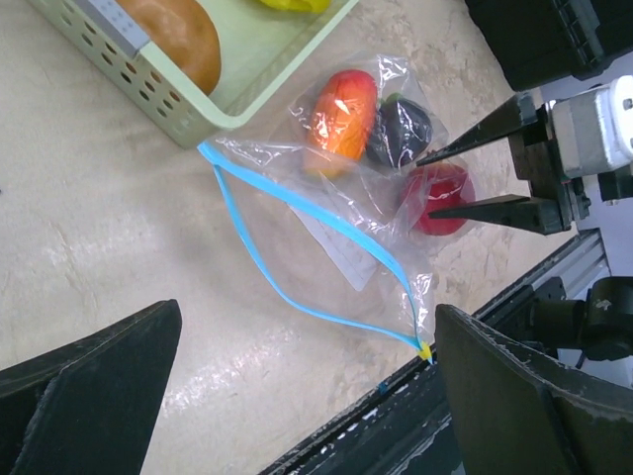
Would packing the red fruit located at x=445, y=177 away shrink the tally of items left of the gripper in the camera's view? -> no
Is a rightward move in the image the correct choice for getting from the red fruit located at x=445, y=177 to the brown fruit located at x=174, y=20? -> no
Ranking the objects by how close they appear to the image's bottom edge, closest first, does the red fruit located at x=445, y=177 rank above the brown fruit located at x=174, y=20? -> yes
